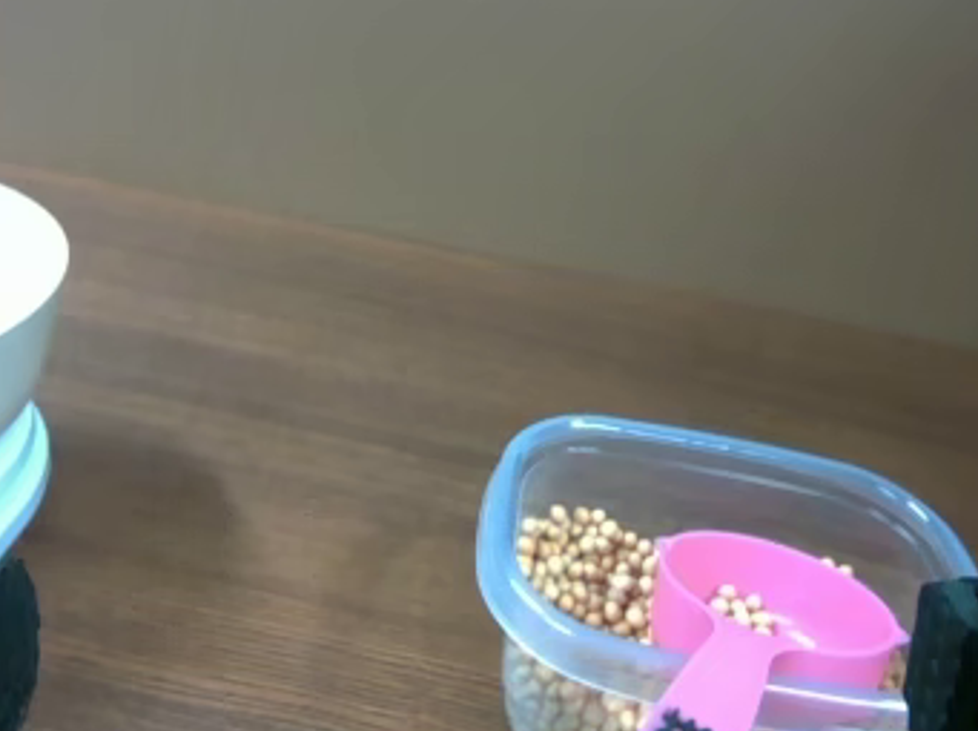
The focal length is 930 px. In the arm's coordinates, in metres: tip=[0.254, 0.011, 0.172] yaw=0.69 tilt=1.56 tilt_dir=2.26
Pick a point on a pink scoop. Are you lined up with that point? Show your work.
Pink scoop: at (718, 698)
Where the gripper would land, going straight down: below the image
Error right in the image ≈ 0.073 m
Error up in the image ≈ 0.089 m
Image right, in the arm's axes = (cos(yaw), sin(yaw)) = (cos(0.69), sin(0.69)) = (0.771, 0.637)
Image up, in the arm's axes = (-sin(yaw), cos(yaw)) = (-0.637, 0.771)
Move = error right × image right + error up × image up = 0.073 × (0.771, 0.637) + 0.089 × (-0.637, 0.771) = (0.000, 0.115) m
Target = tip + move = (0.254, 0.011) + (0.000, 0.115) = (0.254, 0.126) m
Distance to move = √(0.000² + 0.115²) = 0.115 m
Lined up (within 0.02 m)? 0.115 ≥ 0.02, so no
